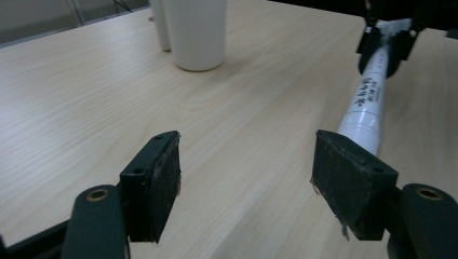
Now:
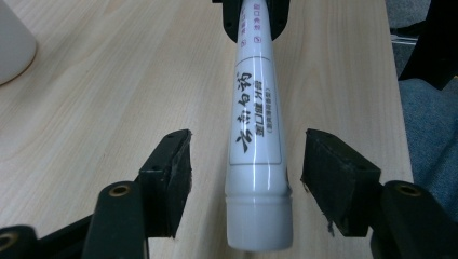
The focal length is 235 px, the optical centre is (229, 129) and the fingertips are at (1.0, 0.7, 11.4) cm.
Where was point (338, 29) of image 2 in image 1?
[442, 98]
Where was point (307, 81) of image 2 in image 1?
[409, 122]
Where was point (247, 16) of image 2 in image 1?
[375, 58]
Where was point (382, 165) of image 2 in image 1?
out of view
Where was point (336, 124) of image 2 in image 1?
[433, 163]
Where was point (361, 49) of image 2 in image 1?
out of view
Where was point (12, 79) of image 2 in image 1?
[206, 70]
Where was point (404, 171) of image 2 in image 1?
out of view
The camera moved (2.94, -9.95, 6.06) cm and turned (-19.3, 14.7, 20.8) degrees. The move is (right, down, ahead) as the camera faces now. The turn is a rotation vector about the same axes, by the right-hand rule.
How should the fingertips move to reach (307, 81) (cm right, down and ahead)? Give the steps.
In image 1: (409, 122)
Lens distortion: small
Corrected for the turn = (409, 122) rotated by (19.3, -14.7, -20.8) degrees = (315, -5)
Disparity in y = -5 - 81 = -86 px
Pixels from centre = -5 - 129 = -134 px
Depth = (focal length × move down - pixels from centre × move ahead) / disparity = (235 × (-9.95) - (-134) × 6.06) / (-86) = (-2338.25 - (-812.04)) / (-86) = -1526.21 / (-86) = 17.7 cm
Right of the camera = (x - centre x) × depth / focal length = (307 - 229) × 17.7 / 235 = 5.9 cm
Down from the camera = (y - centre y) × depth / focal length = (81 - 129) × 17.7 / 235 = -3.6 cm
Offset = (right, down, depth) - fingertips = (5.9, -3.6, 17.7) - (1.0, 0.7, 11.4) = (4.9, -4.3, 6.3) cm
If I closed now, would that point be between the fingertips? no
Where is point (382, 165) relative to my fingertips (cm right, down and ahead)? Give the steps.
In image 1: out of view, so can't triangulate
Depth ≈ 14.3 cm
Right of the camera = (x - centre x) × depth / focal length = (382 - 229) × 14.3 / 235 = 9.3 cm
Down from the camera = (y - centre y) × depth / focal length = (165 - 129) × 14.3 / 235 = 2.2 cm
Offset = (right, down, depth) - fingertips = (9.3, 2.2, 14.3) - (1.0, 0.7, 11.4) = (8.3, 1.5, 2.9) cm
If I closed now, would that point be between the fingertips? no
